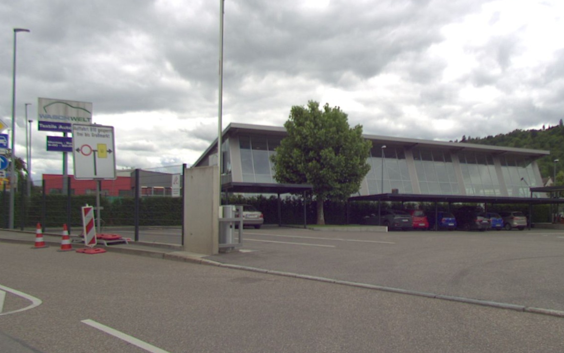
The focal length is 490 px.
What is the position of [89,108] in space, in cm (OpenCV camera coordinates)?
(-1626, -561, 4369)

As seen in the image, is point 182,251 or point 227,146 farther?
point 227,146

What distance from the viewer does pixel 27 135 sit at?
48.6 m

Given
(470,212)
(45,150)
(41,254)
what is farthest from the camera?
(45,150)

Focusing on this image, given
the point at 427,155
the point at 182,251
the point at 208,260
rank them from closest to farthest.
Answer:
the point at 208,260 → the point at 182,251 → the point at 427,155

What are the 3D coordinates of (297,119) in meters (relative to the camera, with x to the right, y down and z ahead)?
(1.13, -3.85, 34.76)

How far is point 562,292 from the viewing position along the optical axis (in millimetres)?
6900

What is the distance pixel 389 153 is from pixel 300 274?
51.4 meters

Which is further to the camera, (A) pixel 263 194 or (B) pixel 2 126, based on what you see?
(A) pixel 263 194

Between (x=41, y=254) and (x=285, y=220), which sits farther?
(x=285, y=220)

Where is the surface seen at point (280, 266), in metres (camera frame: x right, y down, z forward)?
(-0.02, 1.86, 10.43)

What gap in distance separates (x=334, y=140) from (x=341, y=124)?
1785mm

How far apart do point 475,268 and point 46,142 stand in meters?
40.3

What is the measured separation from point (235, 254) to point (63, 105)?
35.8 meters

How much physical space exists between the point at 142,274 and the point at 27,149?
4366cm

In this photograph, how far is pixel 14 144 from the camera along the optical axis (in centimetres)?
2519

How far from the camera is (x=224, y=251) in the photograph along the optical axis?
12.4m

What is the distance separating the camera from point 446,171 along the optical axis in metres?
61.4

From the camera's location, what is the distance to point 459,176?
6178 cm

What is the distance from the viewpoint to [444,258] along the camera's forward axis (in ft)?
38.2

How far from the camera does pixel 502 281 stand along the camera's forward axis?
7892 mm

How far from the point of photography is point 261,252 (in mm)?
12885

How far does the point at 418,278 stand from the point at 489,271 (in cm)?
166
